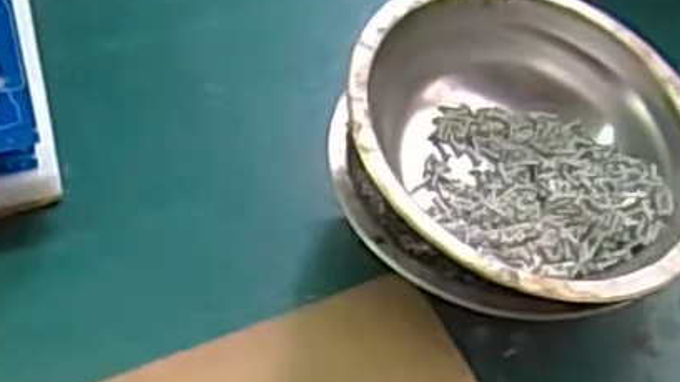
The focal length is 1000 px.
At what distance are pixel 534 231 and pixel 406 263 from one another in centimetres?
5.0

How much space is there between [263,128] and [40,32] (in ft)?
0.35

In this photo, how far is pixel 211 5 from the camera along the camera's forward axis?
44.4 cm

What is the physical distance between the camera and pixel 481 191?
0.35 metres

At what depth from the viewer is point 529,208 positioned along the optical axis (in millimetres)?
344

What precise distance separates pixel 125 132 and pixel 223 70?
0.05 meters

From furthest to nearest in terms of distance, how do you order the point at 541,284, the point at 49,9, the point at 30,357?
the point at 49,9 → the point at 30,357 → the point at 541,284

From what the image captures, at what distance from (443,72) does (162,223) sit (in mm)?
119

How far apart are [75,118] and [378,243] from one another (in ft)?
0.48

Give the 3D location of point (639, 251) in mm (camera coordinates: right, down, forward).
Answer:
(100, 20, 338)

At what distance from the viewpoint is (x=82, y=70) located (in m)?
0.41

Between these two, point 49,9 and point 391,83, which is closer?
point 391,83

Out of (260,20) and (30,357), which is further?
(260,20)

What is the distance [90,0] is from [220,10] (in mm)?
57

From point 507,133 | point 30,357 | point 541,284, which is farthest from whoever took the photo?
point 507,133

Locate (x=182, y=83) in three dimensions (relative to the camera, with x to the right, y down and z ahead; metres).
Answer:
(-0.066, -0.045, 0.413)

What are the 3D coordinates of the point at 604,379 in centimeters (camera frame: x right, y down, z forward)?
(8.9, 6.4, 34.0)

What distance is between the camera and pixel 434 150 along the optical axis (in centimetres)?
36.4

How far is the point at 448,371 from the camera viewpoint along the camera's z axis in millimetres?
336

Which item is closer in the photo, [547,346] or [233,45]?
[547,346]

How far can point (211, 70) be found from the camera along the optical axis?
41.9cm

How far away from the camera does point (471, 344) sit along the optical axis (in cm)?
34.6

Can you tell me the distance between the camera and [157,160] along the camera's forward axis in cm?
39.0
